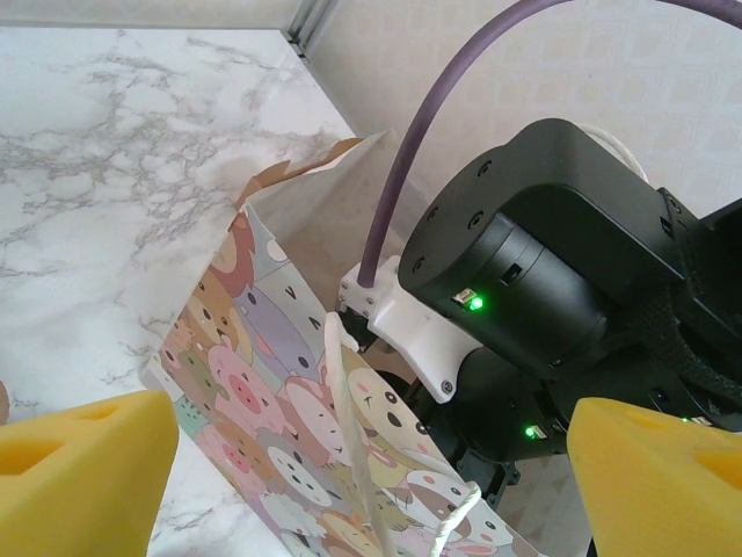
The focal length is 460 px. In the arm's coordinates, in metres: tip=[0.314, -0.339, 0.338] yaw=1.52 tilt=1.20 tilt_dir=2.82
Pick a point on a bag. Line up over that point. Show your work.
Bag: pixel (331, 458)
Where the gripper would land: (121, 531)
Error right in the picture: about 0.069 m
Error up in the picture: about 0.027 m
Picture right, in the arm's axes = (cos(yaw), sin(yaw)) = (cos(1.52), sin(1.52)) = (0.051, 0.999)
Picture up, in the arm's axes = (-sin(yaw), cos(yaw)) = (-0.999, 0.051)
Move = error right * picture right + error up * picture up = 0.069 * (0.051, 0.999) + 0.027 * (-0.999, 0.051) = (-0.023, 0.070) m
New position = tip + move = (0.314, -0.339) + (-0.023, 0.070) = (0.291, -0.269) m
Length of the move = sqrt((-0.023)^2 + 0.070^2) = 0.074 m
Lined up before the move (within 0.02 m)? 0.074 >= 0.02, so no
